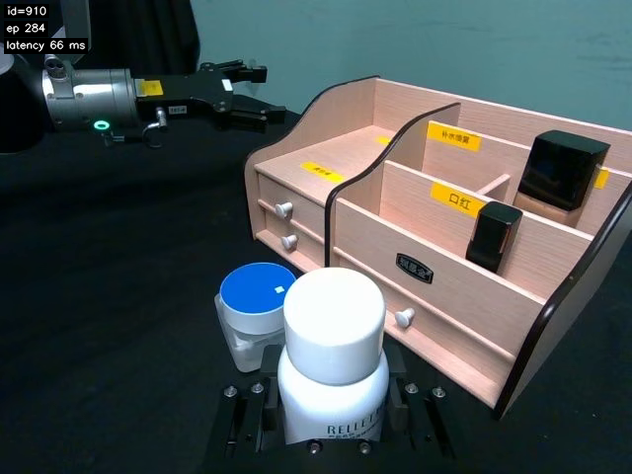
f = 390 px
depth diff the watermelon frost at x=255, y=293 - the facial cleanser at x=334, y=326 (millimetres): 143
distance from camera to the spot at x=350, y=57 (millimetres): 632
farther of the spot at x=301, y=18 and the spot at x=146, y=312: spot at x=301, y=18
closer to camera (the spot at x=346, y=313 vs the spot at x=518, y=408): spot at x=346, y=313
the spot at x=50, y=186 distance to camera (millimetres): 525
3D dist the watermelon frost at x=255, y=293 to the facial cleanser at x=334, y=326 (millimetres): 151
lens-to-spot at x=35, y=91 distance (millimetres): 342
